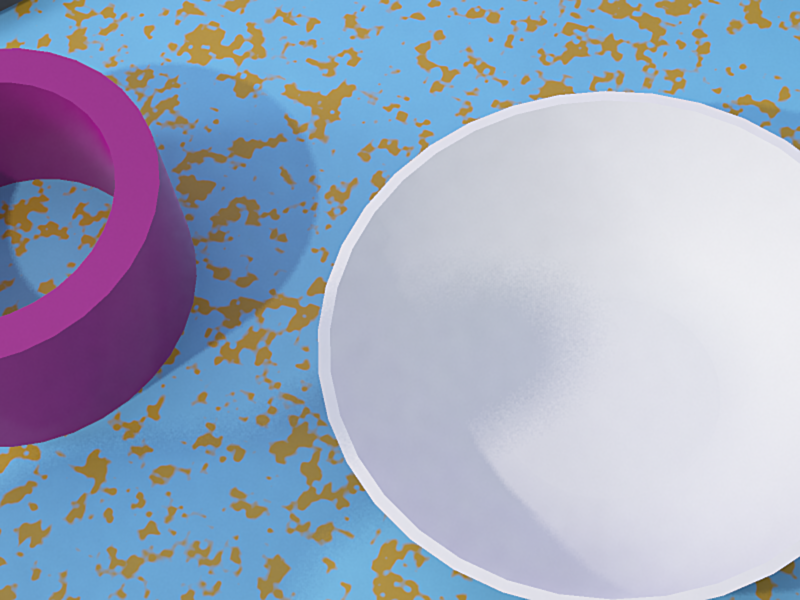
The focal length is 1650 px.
From where the picture was taken, the spot at pixel (797,498) is about 15.7 inches away.
The bowl at (579,349) appears at a camera distance of 17.5 inches.
In camera coordinates, the spot at pixel (249,38) has a depth of 20.2 inches.
The depth of the spot at pixel (601,419) is 17.0 inches.
